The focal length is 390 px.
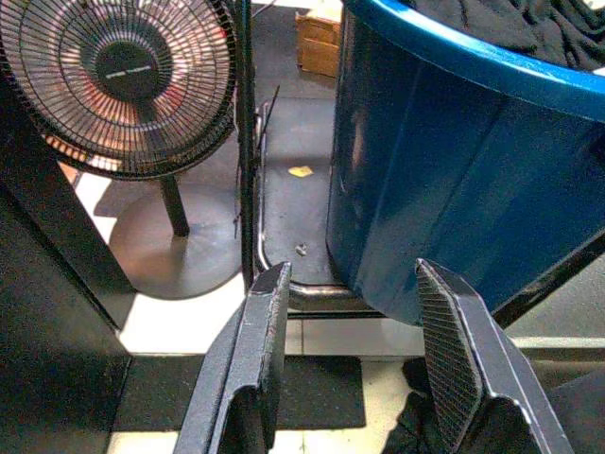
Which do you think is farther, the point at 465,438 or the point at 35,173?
the point at 35,173

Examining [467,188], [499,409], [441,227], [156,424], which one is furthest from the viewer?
[156,424]

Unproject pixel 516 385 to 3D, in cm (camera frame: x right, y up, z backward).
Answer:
(3.6, -2.8, -6.7)

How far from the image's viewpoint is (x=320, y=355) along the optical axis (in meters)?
0.829

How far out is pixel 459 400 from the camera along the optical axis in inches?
2.97

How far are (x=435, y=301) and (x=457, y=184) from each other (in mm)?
169

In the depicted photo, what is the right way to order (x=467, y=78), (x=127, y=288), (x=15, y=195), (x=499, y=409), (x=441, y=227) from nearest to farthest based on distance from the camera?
(x=499, y=409), (x=467, y=78), (x=441, y=227), (x=15, y=195), (x=127, y=288)

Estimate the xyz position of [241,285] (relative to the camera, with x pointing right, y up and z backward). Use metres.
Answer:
(-0.162, -0.141, -0.909)

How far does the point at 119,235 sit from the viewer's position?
94.0 cm

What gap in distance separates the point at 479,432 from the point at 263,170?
1.637 feet

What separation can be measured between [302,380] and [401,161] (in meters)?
0.650

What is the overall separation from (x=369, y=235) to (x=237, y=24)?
280 millimetres

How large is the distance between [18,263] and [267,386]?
20.85 inches

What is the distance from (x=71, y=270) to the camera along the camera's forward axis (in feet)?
1.949

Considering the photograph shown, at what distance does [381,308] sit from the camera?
0.409m

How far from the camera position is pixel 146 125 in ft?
1.974

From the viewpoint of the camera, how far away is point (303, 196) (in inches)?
20.65

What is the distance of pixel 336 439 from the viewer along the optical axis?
0.761 metres

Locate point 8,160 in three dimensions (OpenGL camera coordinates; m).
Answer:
(-0.354, 0.077, -0.445)

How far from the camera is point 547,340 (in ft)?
2.510

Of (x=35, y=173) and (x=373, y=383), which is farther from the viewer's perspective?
(x=373, y=383)

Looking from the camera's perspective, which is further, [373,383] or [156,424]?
[373,383]

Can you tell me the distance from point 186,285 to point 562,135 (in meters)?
0.821
